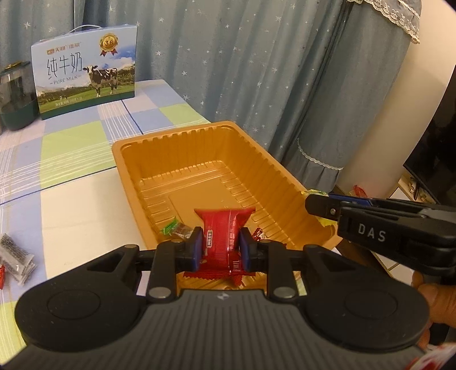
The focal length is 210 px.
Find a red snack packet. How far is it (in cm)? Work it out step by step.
Pixel: (223, 228)
Opposite edges: (218, 278), (220, 209)
Apparent size = sqrt((220 - 218)**2 + (278 - 209)**2) = 69 px
Real size ~ 4.9 cm
Distance from the camera = focal length * real size / apparent size = 210 * 4.9 / 69 = 14.9 cm
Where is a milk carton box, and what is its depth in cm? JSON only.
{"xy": [85, 76], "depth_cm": 40.2}
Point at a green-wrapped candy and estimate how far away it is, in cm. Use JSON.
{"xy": [172, 228], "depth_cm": 25.8}
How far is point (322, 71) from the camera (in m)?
1.08
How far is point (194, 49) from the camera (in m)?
0.71
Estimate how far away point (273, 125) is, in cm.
117.6
